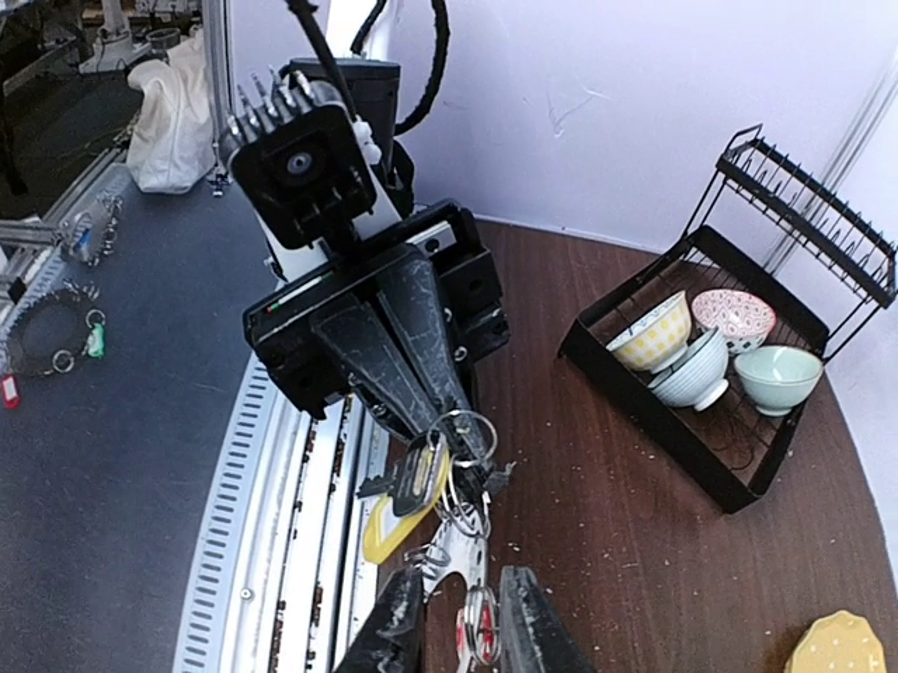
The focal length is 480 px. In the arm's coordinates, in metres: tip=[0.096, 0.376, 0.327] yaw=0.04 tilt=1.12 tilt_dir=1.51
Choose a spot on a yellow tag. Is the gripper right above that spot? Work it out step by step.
Yellow tag: pixel (385, 532)
Where the gripper would land: (388, 646)
Offset right in the image ≈ -0.016 m
Offset up in the image ≈ 0.021 m
Image right, in the arm's axes = (cos(yaw), sin(yaw)) = (cos(0.04), sin(0.04)) = (0.999, 0.040)
Image up, in the arm's axes = (-sin(yaw), cos(yaw)) = (-0.040, 0.999)
Move = offset right × image right + offset up × image up = -0.016 × (0.999, 0.040) + 0.021 × (-0.040, 0.999) = (-0.017, 0.020) m
Target = tip + move = (0.096, 0.376) + (-0.017, 0.020) = (0.079, 0.396) m
Distance to move = √((-0.017)² + 0.020²) = 0.026 m
Lined up (within 0.02 m)? 0.026 ≥ 0.02, so no
